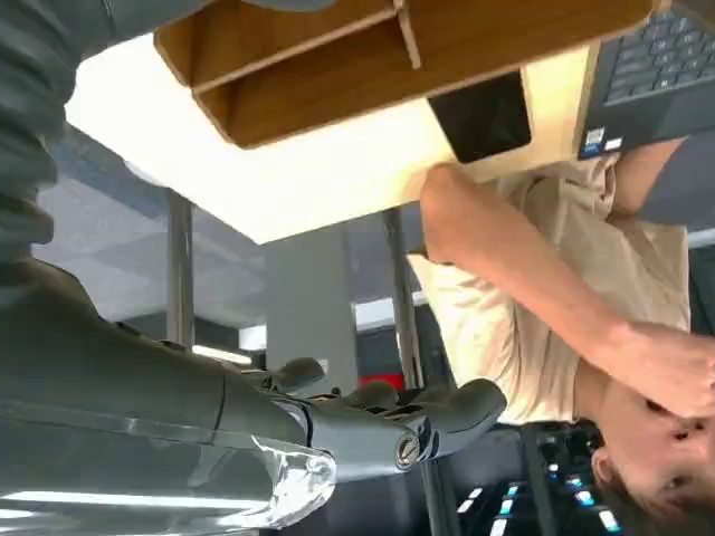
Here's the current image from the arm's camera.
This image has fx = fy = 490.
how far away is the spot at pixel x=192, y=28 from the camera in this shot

0.238 metres

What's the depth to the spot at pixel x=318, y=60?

0.241 metres

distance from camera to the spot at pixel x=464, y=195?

0.513 metres

